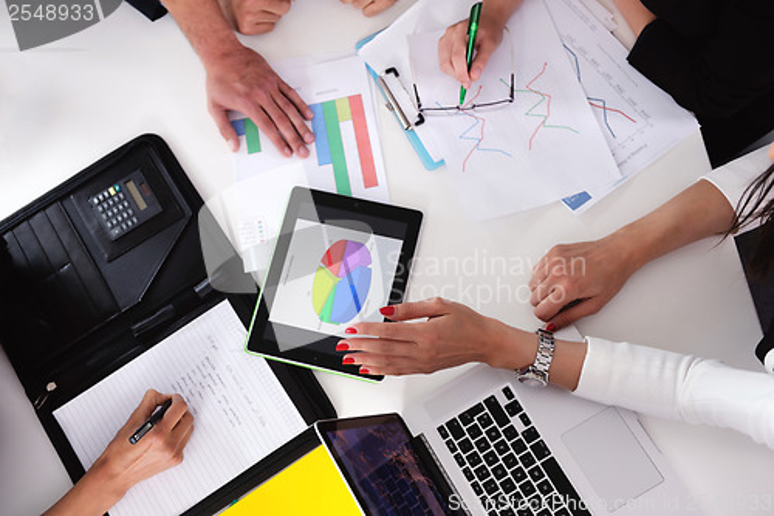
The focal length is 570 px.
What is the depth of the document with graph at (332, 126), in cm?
96.4
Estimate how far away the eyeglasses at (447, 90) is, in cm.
95.0
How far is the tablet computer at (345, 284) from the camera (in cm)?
89.1
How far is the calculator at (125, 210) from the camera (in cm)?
92.8
